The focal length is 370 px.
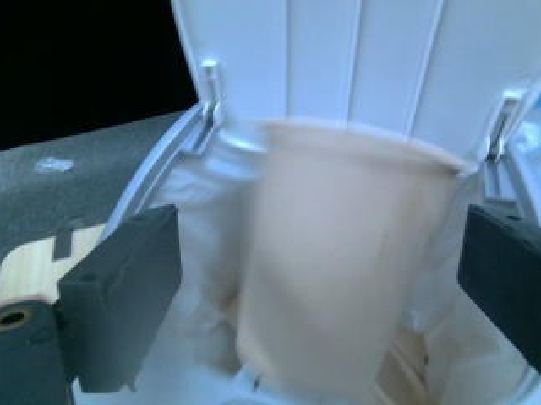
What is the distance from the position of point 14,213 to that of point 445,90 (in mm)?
1555

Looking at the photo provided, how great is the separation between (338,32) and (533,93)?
89 millimetres

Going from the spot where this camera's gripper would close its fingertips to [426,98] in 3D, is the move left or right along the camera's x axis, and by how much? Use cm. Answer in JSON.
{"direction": "right", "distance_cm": 6.1}

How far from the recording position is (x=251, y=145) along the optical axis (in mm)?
218

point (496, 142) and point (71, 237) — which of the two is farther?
point (71, 237)

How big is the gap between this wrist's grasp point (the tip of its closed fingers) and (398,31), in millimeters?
98

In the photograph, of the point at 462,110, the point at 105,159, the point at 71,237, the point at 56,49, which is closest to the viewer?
the point at 462,110

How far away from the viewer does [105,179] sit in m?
1.424

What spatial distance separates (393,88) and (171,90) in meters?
1.229

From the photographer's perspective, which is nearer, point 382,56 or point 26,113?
point 382,56

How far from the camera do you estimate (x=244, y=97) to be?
0.197 m

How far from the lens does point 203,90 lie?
198mm

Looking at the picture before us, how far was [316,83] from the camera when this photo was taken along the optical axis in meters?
0.181

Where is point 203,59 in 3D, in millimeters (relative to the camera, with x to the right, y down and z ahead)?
(-34, -73, 188)

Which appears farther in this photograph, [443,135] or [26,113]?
[26,113]

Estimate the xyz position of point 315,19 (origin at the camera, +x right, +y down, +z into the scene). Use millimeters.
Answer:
(20, -80, 159)

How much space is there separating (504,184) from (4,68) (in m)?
1.326

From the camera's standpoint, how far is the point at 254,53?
178 mm

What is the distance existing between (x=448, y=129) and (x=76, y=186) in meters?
1.476

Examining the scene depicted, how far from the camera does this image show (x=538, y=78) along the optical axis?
14.9 centimetres

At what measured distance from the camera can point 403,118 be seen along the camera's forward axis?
0.599 feet

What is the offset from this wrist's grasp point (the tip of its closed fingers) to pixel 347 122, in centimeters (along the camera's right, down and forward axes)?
(2.7, -4.9, 8.1)

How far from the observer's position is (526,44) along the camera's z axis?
0.141 m

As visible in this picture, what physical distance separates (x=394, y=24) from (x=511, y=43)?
0.047 metres

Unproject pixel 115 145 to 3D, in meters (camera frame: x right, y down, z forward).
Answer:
(-0.631, -0.232, 1.528)

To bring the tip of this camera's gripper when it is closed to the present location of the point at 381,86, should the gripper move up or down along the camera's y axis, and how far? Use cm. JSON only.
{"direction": "up", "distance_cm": 6.2}

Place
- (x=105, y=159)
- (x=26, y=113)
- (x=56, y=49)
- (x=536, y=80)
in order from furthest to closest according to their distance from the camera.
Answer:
(x=105, y=159) > (x=26, y=113) > (x=56, y=49) > (x=536, y=80)
